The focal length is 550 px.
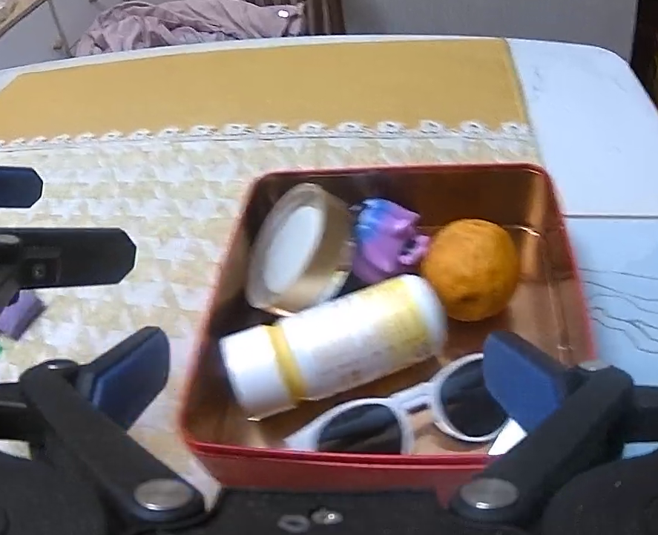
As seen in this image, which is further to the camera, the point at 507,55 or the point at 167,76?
the point at 167,76

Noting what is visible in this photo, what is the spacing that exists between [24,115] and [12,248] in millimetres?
570

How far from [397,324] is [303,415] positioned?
2.69 inches

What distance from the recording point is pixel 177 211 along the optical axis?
42.2cm

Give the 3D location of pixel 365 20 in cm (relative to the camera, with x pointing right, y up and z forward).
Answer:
(8.8, 59.1, 123.3)

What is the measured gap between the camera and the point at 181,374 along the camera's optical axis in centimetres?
32.1

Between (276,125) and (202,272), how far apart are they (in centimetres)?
17.1

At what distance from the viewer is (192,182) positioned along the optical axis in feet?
1.46

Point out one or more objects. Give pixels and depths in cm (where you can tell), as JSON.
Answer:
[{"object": "white-lidded jar", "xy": [296, 245], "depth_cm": 31.0}, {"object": "metal nail clipper", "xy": [507, 438]}, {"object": "red tin box", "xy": [577, 286], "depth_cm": 24.6}, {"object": "purple toy", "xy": [384, 235], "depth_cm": 30.1}]

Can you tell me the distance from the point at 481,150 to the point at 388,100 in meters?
0.11

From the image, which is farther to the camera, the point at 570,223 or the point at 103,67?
the point at 103,67

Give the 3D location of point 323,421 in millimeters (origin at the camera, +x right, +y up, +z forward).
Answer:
(-2, -72, 251)

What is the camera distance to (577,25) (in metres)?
1.14

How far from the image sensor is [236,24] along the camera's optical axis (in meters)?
1.01

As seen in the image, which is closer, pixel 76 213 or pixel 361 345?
pixel 361 345

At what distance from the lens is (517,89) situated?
47.0cm

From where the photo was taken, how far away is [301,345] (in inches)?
10.23

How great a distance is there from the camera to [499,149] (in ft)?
1.36
